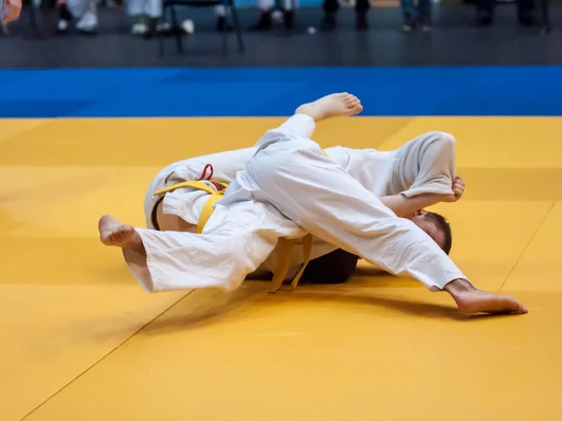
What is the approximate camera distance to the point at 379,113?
15975 mm

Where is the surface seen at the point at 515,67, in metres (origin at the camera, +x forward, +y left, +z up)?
(20.74, -2.66, 1.63)

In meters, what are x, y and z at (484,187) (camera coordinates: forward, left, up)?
(10.83, -1.20, 0.13)

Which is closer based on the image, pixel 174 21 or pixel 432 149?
pixel 432 149

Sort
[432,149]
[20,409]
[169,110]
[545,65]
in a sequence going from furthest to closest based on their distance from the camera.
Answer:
[545,65], [169,110], [432,149], [20,409]

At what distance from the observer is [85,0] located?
78.2 feet

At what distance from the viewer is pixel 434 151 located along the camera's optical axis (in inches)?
298

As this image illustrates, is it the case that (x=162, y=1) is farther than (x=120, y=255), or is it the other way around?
(x=162, y=1)

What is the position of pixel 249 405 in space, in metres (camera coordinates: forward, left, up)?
(5.63, 0.10, -0.60)

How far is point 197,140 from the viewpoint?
1369 cm

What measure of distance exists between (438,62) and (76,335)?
48.9ft

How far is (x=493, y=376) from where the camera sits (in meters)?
5.90

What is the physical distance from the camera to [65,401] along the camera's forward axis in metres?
5.78

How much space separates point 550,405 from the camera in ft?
18.0

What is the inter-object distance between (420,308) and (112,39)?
58.5ft

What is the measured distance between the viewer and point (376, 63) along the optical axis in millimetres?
21723

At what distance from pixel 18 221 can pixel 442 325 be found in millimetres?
3837

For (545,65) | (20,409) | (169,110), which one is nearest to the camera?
(20,409)

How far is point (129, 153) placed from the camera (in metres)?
13.1

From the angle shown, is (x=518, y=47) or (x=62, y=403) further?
(x=518, y=47)

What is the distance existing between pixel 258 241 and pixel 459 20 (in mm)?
15204

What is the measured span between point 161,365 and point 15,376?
0.50 meters

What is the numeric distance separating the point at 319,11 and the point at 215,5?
1299 millimetres
